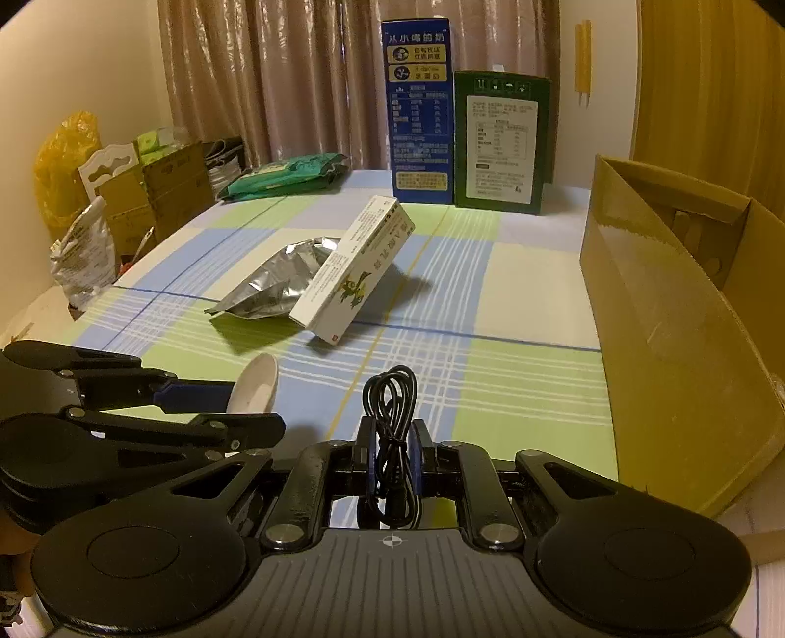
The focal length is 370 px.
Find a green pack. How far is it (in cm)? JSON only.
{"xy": [303, 173], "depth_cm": 56.0}
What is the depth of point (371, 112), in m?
1.27
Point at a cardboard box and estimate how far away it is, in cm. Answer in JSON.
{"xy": [374, 238], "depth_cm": 28.2}
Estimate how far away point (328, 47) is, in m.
1.10
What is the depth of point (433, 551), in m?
0.05
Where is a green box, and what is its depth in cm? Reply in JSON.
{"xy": [500, 109], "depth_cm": 38.9}
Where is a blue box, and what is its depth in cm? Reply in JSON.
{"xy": [418, 56], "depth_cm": 37.3}
